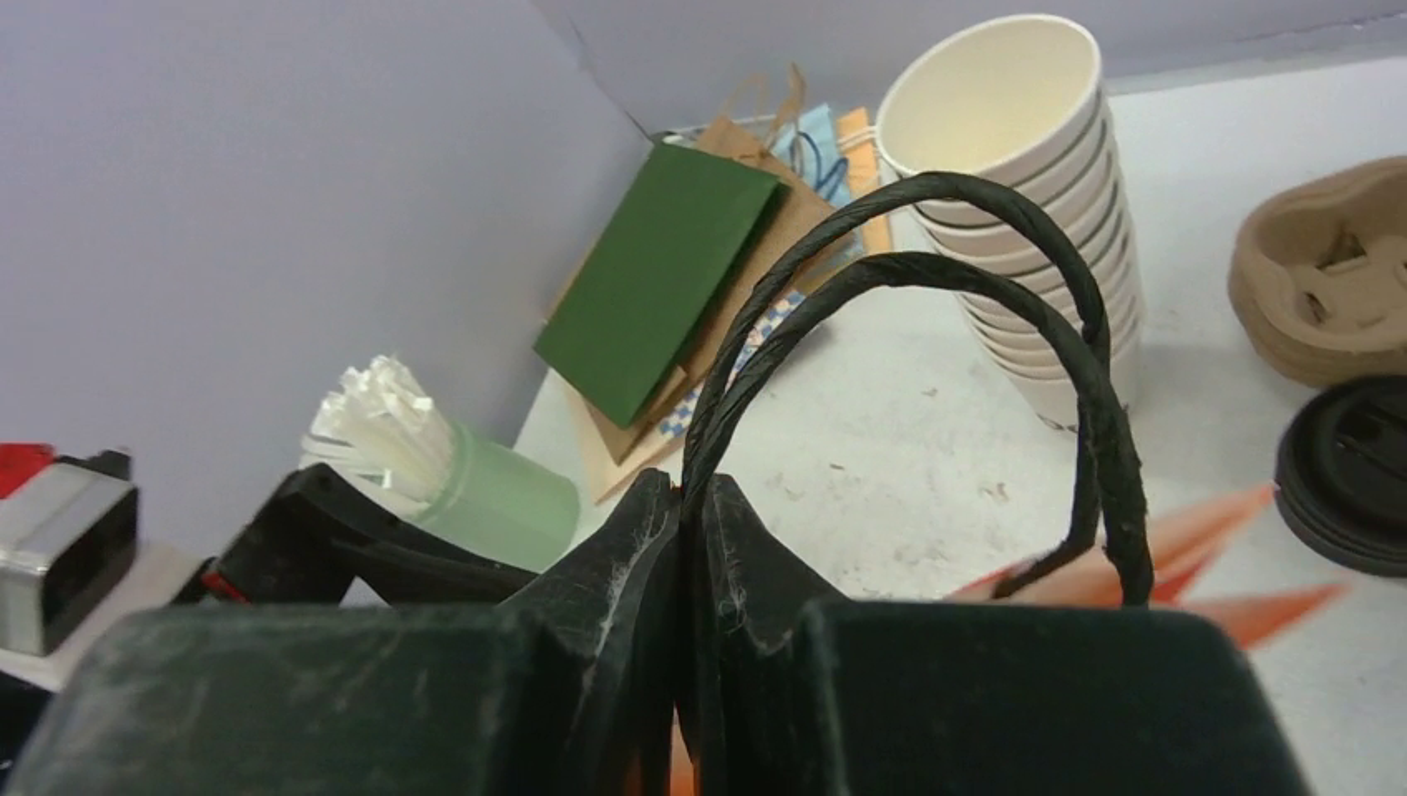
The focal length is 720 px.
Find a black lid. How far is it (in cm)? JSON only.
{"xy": [1341, 468], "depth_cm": 34.0}
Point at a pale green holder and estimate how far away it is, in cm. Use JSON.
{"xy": [505, 506], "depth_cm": 63.5}
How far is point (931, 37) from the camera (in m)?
0.630
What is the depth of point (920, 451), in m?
0.539
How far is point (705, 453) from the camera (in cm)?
12.6
